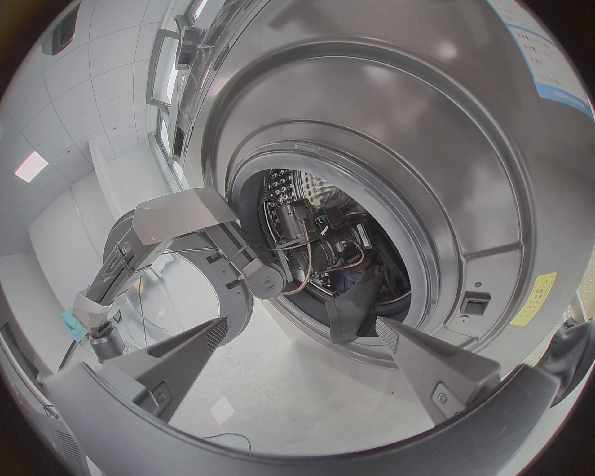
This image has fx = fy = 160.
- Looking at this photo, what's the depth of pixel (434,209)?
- Roughly 78 millimetres.
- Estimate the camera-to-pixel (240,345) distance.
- Roughly 614 millimetres.
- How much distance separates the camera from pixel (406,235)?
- Roughly 92 millimetres.
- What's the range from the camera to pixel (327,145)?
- Roughly 102 millimetres.
